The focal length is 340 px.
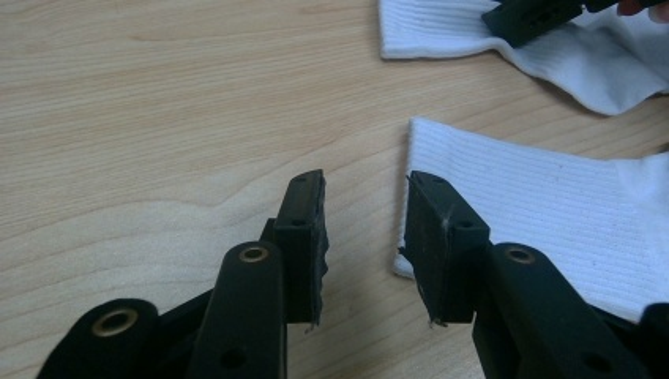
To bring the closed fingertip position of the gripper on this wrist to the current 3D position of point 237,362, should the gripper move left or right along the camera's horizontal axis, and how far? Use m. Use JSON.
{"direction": "left", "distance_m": 0.024}

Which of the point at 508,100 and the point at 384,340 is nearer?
the point at 384,340

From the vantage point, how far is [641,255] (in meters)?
0.133

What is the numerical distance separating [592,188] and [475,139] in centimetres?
5.3

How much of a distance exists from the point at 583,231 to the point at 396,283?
0.081 m

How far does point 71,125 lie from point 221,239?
0.090 m

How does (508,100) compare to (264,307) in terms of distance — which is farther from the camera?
(508,100)

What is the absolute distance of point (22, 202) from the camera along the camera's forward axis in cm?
13.3

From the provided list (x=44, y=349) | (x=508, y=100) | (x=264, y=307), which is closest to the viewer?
(x=264, y=307)

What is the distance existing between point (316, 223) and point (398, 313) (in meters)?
0.062

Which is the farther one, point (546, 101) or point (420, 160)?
point (546, 101)

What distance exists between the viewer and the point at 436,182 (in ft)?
0.309

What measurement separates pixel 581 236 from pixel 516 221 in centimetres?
2.6

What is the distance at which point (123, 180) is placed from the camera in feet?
0.460

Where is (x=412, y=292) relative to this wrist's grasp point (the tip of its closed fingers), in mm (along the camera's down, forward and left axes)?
(31, 13, -19)

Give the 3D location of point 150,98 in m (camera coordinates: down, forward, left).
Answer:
(-0.043, 0.161, 0.087)

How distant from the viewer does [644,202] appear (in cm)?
14.7

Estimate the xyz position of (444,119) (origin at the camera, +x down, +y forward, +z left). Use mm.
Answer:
(-34, 167, -53)

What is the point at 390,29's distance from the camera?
0.190 m

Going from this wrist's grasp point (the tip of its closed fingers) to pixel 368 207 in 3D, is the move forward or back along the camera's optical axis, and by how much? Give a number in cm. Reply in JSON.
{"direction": "forward", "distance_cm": 2.8}

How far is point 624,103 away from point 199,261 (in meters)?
0.221

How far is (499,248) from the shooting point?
0.072 metres

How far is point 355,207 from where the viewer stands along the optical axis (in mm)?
141

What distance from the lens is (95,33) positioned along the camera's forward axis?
0.590ft

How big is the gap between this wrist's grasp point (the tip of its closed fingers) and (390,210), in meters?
0.031

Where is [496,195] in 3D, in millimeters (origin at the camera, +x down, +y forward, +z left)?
(2, 144, -68)

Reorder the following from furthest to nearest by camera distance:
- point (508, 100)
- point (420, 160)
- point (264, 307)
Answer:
point (508, 100), point (420, 160), point (264, 307)
